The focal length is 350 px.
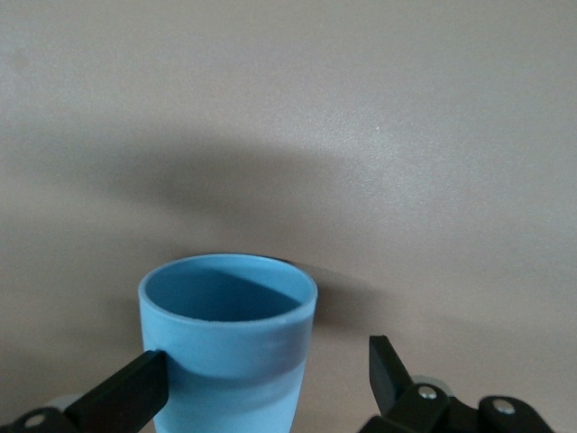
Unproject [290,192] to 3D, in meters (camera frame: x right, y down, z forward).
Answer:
(0.000, -0.013, 0.177)

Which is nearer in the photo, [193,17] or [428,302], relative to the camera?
[193,17]

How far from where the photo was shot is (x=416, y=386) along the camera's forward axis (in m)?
0.109

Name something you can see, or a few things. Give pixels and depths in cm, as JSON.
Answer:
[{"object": "cup", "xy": [224, 342], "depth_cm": 13.3}]

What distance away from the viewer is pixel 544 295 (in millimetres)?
183

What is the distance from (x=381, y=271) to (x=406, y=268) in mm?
13

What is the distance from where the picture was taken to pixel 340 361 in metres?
0.192

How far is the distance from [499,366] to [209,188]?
0.605ft

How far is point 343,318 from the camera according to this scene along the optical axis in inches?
7.41

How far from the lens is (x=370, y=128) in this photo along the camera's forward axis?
17.1 centimetres

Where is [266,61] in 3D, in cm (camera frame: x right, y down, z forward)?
(-1.2, -7.5, 16.7)

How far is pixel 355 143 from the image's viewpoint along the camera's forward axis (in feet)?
0.566

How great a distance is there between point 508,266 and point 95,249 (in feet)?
0.715

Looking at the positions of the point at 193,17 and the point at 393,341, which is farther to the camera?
the point at 393,341

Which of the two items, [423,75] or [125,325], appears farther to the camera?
[125,325]

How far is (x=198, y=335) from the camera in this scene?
132mm

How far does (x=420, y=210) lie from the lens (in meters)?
0.177

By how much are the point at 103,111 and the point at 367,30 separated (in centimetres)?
13.5
